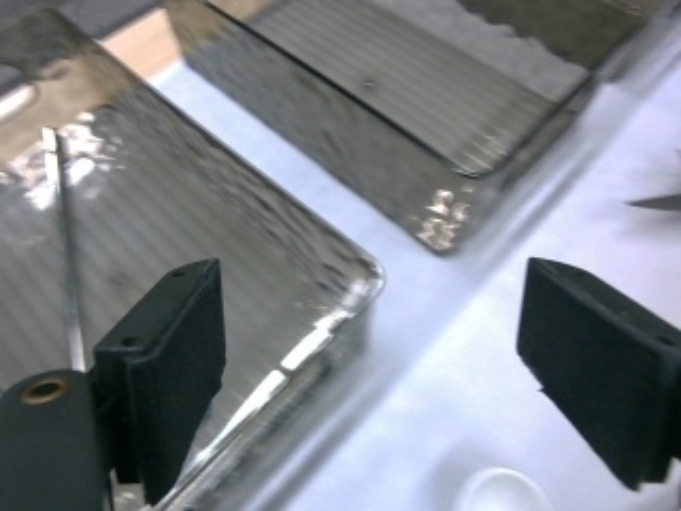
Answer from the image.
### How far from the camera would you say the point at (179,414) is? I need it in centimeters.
I'd say 7.5 cm.

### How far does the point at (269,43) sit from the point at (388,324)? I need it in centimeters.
16.2 cm

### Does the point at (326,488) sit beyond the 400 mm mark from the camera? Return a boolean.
False

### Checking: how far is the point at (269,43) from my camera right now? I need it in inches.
Approximately 9.6 in.

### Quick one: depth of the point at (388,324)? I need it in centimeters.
24.9 cm.

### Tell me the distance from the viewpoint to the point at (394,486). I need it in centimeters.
The camera is 21.1 cm from the point at (394,486).

